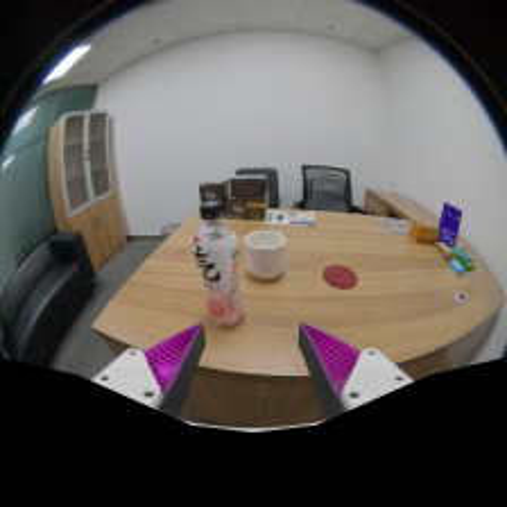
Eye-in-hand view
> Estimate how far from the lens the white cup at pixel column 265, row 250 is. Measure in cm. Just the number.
39.0
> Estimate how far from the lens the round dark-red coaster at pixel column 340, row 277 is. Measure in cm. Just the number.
43.9
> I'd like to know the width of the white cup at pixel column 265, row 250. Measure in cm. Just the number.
7.5
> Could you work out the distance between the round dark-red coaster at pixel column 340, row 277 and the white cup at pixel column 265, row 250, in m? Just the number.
0.200
